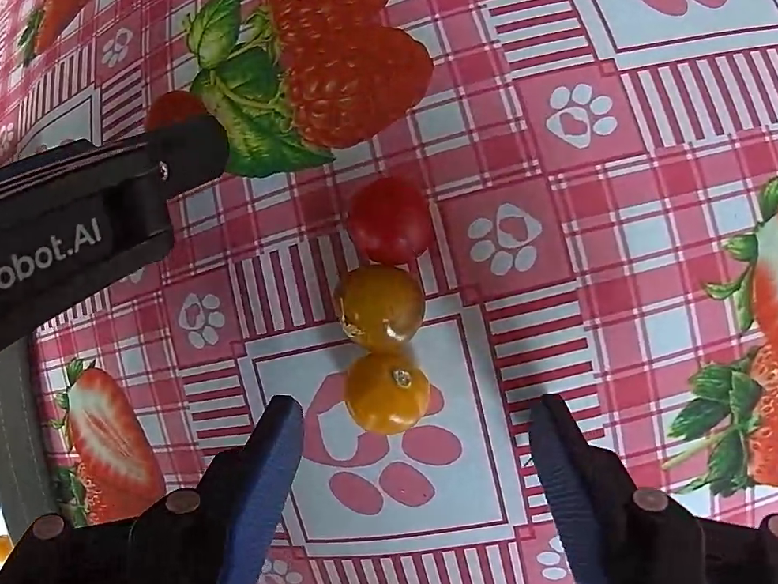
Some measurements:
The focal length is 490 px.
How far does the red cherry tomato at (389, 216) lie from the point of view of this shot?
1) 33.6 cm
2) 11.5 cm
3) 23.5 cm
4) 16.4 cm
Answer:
2) 11.5 cm
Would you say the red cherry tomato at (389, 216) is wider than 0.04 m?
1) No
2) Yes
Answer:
1) No
